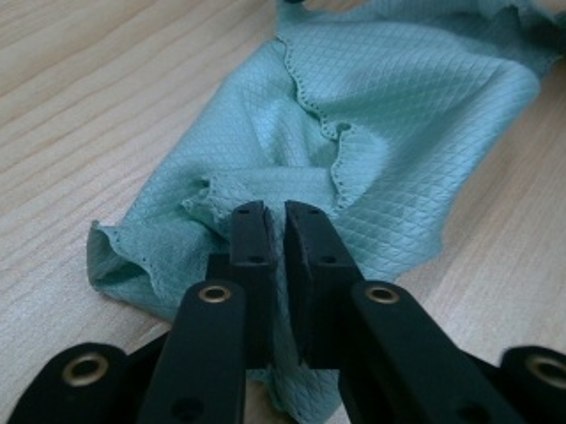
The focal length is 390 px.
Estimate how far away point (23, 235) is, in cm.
11.2
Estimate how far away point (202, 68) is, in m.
0.149
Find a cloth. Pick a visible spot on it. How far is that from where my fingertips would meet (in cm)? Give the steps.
Where the fingertips would meet: at (269, 237), depth ≈ 11.4 cm
Cloth: at (393, 133), depth ≈ 11.8 cm
Forward = object depth - fingertip depth = 11.8 - 11.4 = 0.4 cm
Right of the fingertips ≈ 3.9 cm
Down from the fingertips ≈ -3.2 cm
Straight-line distance = √(forward² + right² + down²) = √(0.4² + 3.9² + (-3.2)²) = 5.1 cm
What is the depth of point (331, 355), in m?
0.075
